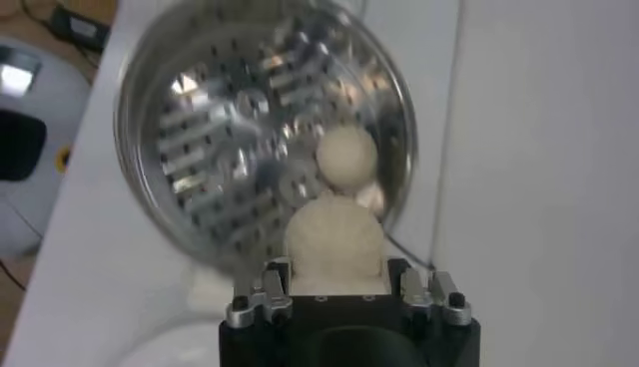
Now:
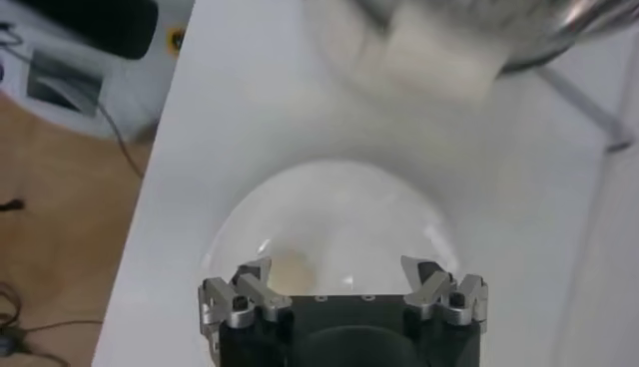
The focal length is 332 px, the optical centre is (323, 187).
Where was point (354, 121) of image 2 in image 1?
[213, 278]
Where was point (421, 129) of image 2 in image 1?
hidden
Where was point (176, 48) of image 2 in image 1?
[63, 167]
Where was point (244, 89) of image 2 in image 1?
[106, 266]
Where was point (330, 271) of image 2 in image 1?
out of view
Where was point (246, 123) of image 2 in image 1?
[109, 297]
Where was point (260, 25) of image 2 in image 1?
[120, 208]
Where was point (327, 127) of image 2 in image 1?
[189, 288]
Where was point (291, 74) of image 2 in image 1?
[151, 247]
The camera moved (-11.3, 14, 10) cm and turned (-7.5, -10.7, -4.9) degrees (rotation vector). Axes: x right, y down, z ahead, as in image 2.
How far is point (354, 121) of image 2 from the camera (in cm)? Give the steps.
In image 1: (213, 278)
Lens distortion: small
Corrected for the turn = (213, 278) rotated by (7.5, 10.7, 4.9) degrees = (275, 223)
Shift in y = 223 − 121 = 102 px
Pixels from centre = 223 − 187 = 36 px
Depth = (focal length × move down − pixels from centre × move ahead) ÷ shift = (332 × 14 − 36 × 10) ÷ 102 = (4648 − 360) ÷ 102 = 4288 ÷ 102 = 42.0 cm
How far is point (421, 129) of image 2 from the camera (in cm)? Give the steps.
In image 1: hidden, so can't triangulate
Depth ≈ 42.6 cm
